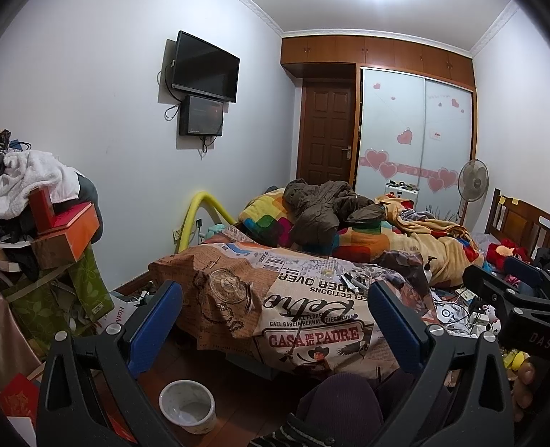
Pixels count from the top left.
Report the depth value at the surface at x=202, y=141. Roughly is fine. Reply in plain English.

Somewhere near 5 feet.

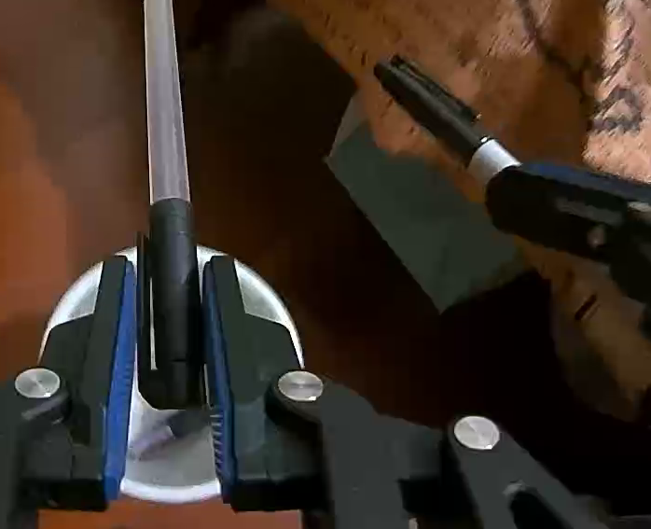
Report the depth value at the surface at x=76, y=192. Roughly is fine. Reply in plain English.

Somewhere near 2 feet.

